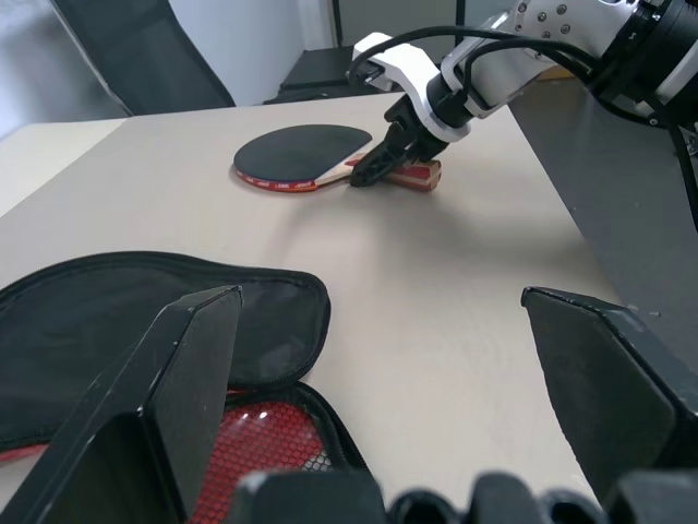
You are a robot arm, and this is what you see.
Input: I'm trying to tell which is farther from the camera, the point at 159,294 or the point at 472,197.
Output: point at 472,197
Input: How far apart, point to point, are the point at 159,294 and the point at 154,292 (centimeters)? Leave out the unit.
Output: 0.6
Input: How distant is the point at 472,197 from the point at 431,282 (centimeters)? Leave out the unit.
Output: 12.6
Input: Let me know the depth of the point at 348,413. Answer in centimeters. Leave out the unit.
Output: 24.2
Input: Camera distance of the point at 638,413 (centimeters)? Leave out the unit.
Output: 6.4
